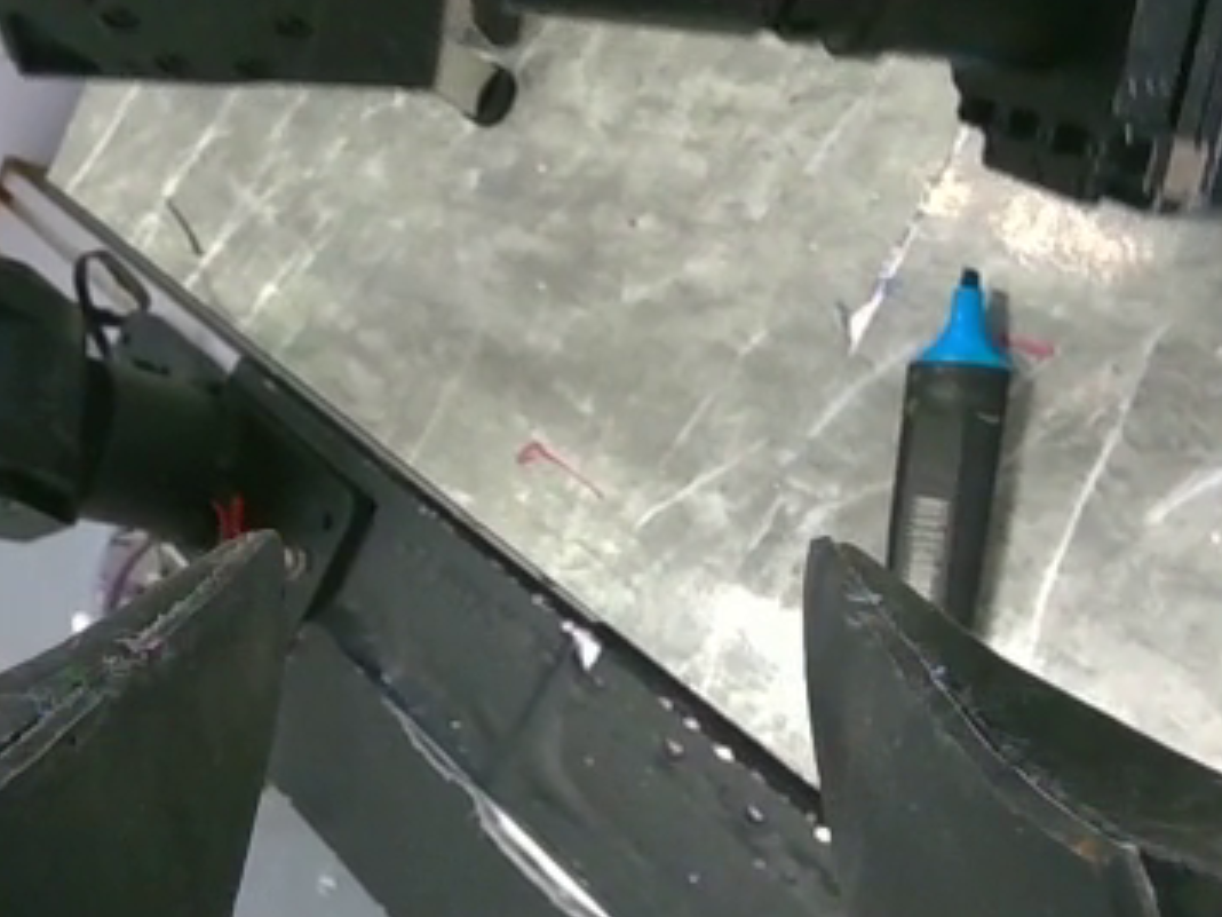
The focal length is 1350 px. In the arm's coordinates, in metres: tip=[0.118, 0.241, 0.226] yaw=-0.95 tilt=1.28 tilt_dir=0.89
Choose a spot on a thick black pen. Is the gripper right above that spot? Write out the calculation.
Thick black pen: at (959, 379)
Going straight down, the gripper lands at: (1194, 708)
Offset right in the picture ≈ -0.042 m
Offset up in the picture ≈ 0.083 m
Picture right, in the arm's axes = (cos(yaw), sin(yaw)) = (cos(-0.95), sin(-0.95)) = (0.582, -0.813)
Picture up, in the arm's axes = (-sin(yaw), cos(yaw)) = (0.813, 0.582)
Move = offset right * picture right + offset up * picture up = -0.042 * (0.582, -0.813) + 0.083 * (0.813, 0.582) = (0.043, 0.082) m
New position = tip + move = (0.118, 0.241) + (0.043, 0.082) = (0.161, 0.323) m
Distance to move = sqrt(0.043^2 + 0.082^2) = 0.093 m
Lined up (within 0.02 m)? 0.093 >= 0.02, so no
